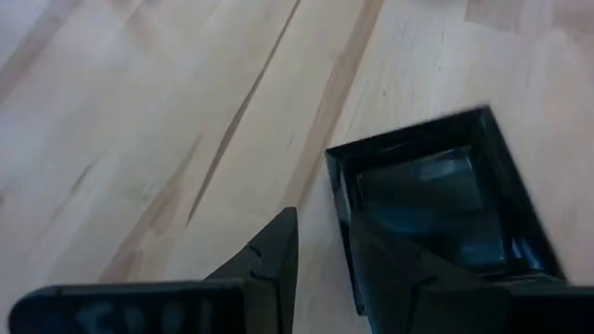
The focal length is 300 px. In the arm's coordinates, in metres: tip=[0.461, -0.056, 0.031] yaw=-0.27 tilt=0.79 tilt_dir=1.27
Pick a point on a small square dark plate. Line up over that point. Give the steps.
Small square dark plate: at (425, 179)
Going straight down, the gripper lands at: (323, 231)
Gap right in the picture: about 0.042 m
Gap up in the picture: about 0.019 m
Picture right, in the arm's axes = (cos(yaw), sin(yaw)) = (cos(-0.27), sin(-0.27)) = (0.964, -0.267)
Picture up, in the arm's axes = (-sin(yaw), cos(yaw)) = (0.267, 0.964)
Move = gap right * picture right + gap up * picture up = 0.042 * (0.964, -0.267) + 0.019 * (0.267, 0.964) = (0.046, 0.007) m
New position = tip + move = (0.461, -0.056) + (0.046, 0.007) = (0.507, -0.049) m
Length of the move = sqrt(0.046^2 + 0.007^2) = 0.047 m
Already lined up (within 0.02 m)? 0.047 >= 0.02, so no
